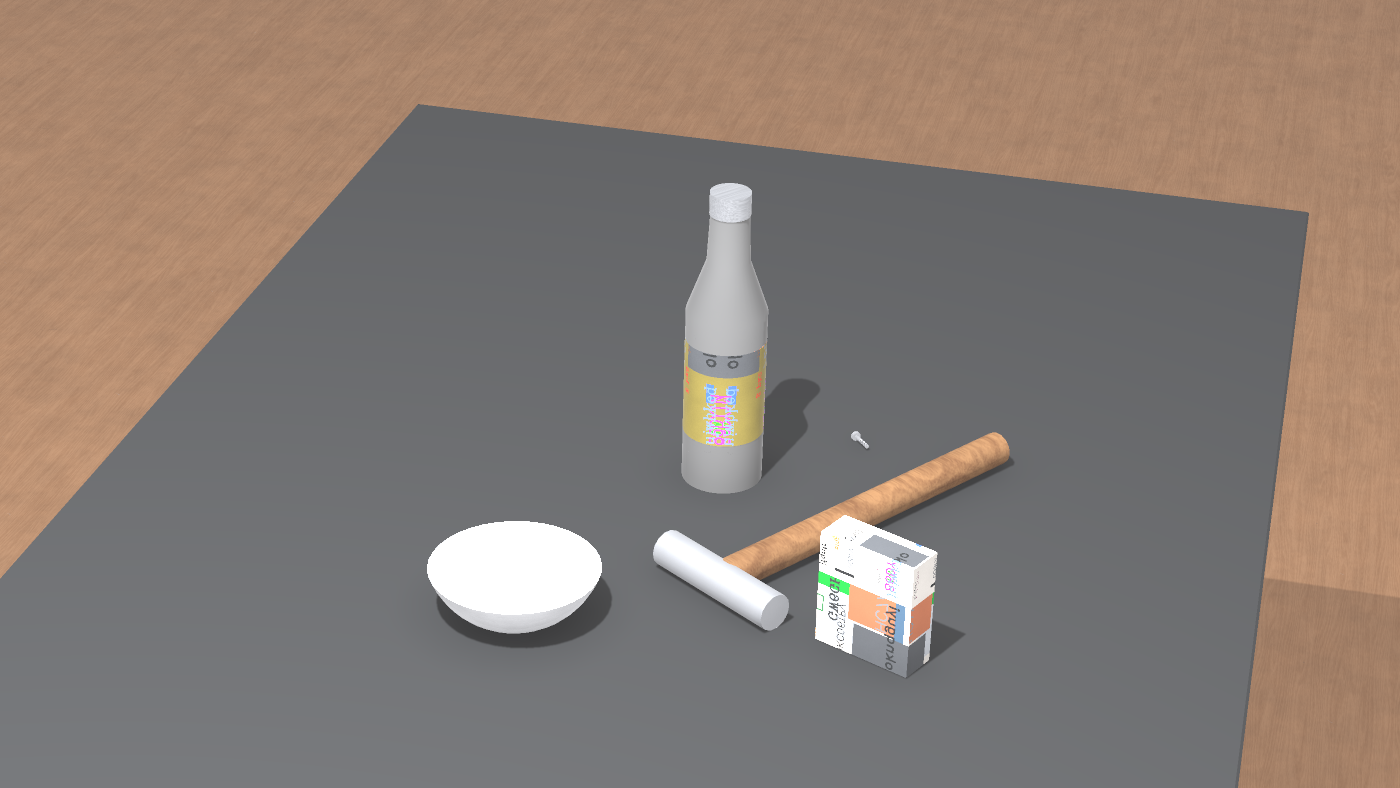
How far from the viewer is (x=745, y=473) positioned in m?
2.04

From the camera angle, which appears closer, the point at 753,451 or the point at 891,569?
the point at 891,569

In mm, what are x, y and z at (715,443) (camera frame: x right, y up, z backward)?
(11, -36, -2018)

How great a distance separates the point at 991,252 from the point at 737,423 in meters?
0.48

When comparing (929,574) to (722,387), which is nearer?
(929,574)

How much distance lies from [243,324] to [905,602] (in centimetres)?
70.6

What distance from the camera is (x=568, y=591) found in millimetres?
1900

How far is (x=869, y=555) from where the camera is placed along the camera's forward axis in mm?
1811

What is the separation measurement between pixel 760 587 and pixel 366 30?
136.17 inches

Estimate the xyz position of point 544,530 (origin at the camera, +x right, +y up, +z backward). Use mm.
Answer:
(-109, -95, -1924)

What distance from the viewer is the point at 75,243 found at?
434.0 centimetres

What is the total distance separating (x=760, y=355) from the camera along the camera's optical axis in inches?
78.66

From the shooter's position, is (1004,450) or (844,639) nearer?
(844,639)

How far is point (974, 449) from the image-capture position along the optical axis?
2055 mm

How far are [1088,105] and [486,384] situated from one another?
115.76 inches

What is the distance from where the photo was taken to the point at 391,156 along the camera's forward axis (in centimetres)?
256.1

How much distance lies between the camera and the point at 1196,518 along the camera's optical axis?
2024mm

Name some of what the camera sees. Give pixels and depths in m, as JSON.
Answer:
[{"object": "bowl", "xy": [514, 575], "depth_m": 1.921}, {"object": "hammer", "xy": [803, 537], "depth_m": 1.944}]
